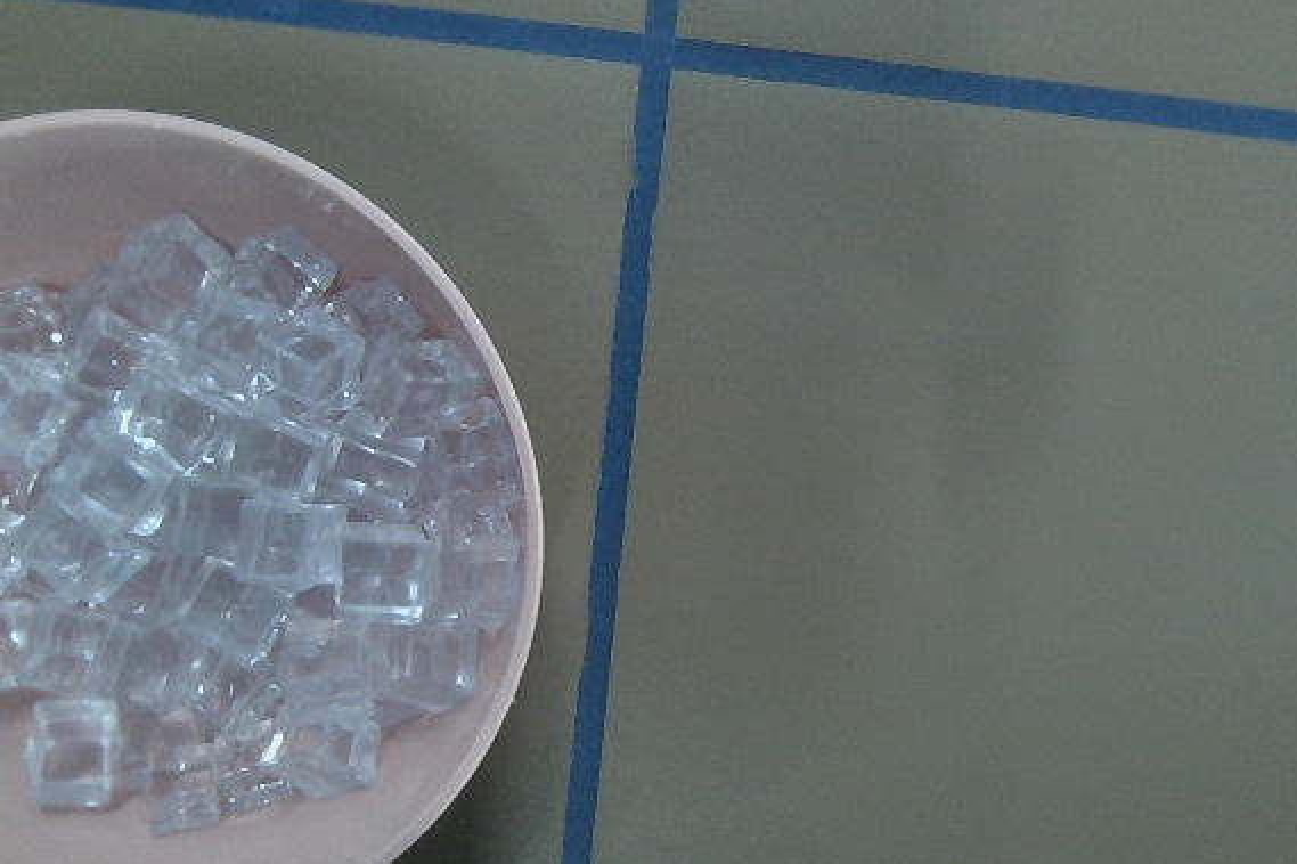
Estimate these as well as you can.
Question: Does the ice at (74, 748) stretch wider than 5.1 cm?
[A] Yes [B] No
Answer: B

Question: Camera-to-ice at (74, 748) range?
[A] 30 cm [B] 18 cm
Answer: A

